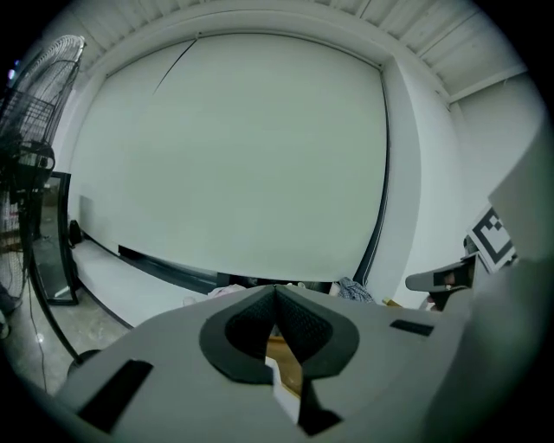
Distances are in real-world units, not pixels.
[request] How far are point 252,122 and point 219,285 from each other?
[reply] 0.912 m.
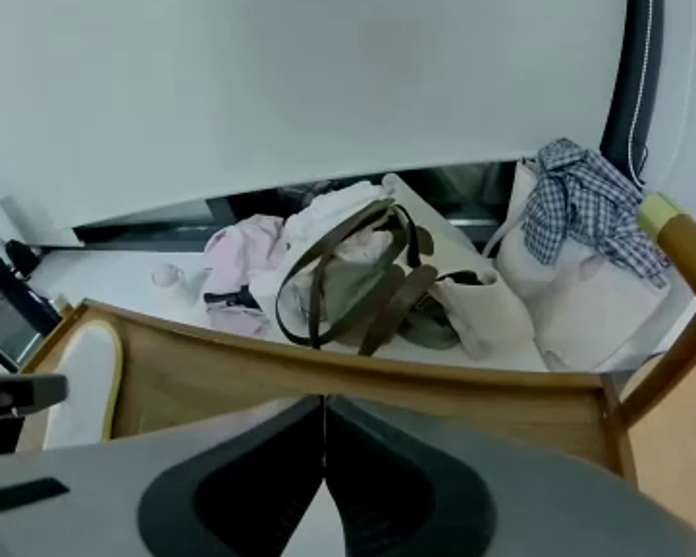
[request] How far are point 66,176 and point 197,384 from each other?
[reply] 0.930 m.
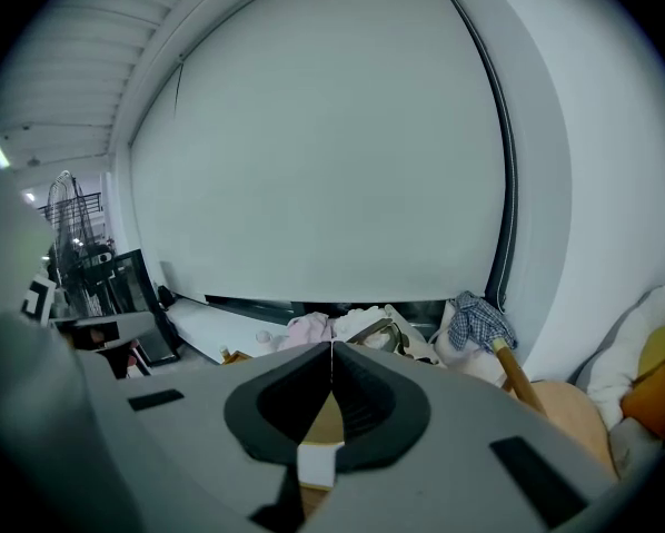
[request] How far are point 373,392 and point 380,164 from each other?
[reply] 0.591 m.
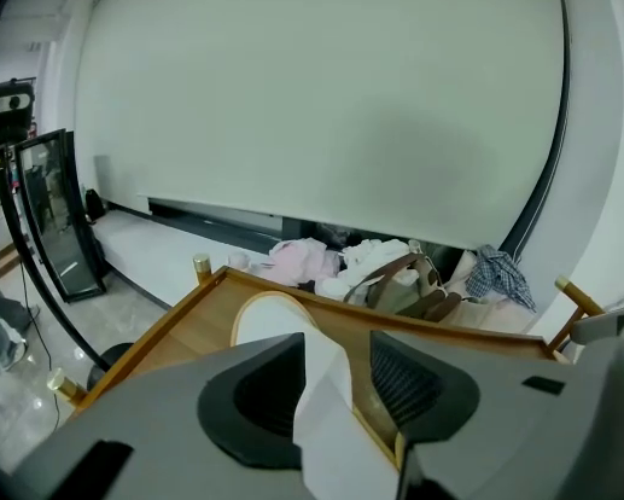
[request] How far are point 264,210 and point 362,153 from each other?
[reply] 0.384 m.
